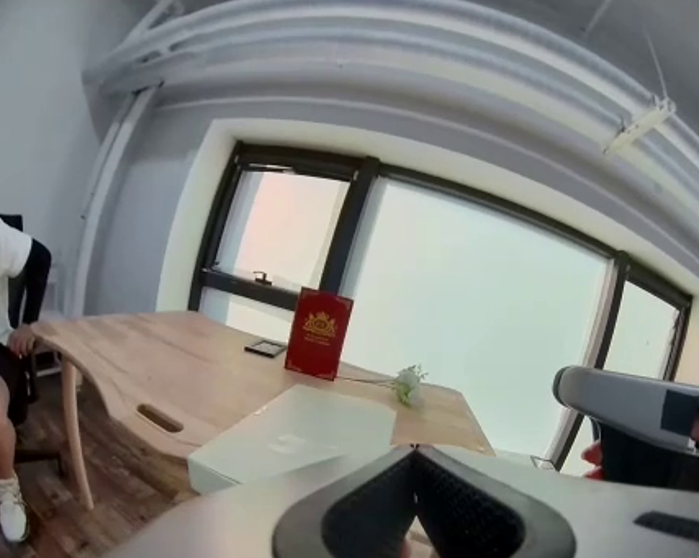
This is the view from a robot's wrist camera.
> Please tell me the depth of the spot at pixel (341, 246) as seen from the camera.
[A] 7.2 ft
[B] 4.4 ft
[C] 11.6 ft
[B]
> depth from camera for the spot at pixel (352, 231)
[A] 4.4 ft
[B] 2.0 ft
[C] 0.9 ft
[A]
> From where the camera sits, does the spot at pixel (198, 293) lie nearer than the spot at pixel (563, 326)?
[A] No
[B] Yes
[A]
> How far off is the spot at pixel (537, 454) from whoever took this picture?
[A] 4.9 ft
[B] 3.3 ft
[B]
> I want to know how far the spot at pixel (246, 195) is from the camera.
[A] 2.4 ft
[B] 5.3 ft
[B]
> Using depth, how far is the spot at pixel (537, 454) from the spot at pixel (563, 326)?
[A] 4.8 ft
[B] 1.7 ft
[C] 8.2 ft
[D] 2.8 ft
[D]
